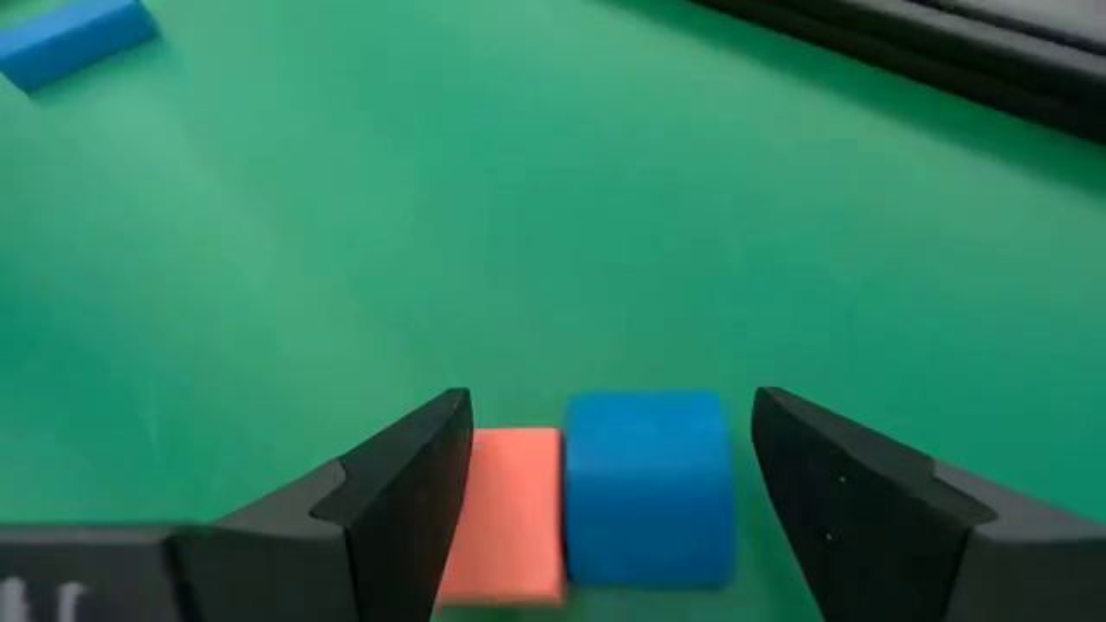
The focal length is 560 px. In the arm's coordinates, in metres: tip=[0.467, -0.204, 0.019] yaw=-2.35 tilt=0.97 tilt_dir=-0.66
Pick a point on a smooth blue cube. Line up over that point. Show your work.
Smooth blue cube: pixel (645, 484)
Spot straight below the gripper: (609, 409)
Gap right in the picture: about 0.006 m
Gap up in the picture: about -0.016 m
Picture right, in the arm's axes = (cos(yaw), sin(yaw)) = (cos(-2.35), sin(-2.35)) = (-0.703, -0.711)
Picture up, in the arm's axes = (-sin(yaw), cos(yaw)) = (0.711, -0.703)
Move = gap right * picture right + gap up * picture up = 0.006 * (-0.703, -0.711) + (-0.016) * (0.711, -0.703) = (-0.016, 0.007) m
Goal = tip + move = (0.467, -0.204) + (-0.016, 0.007) = (0.451, -0.197) m
Distance to move = sqrt((-0.016)^2 + 0.007^2) = 0.017 m
Lined up already (within 0.02 m)? 0.017 < 0.02, so yes
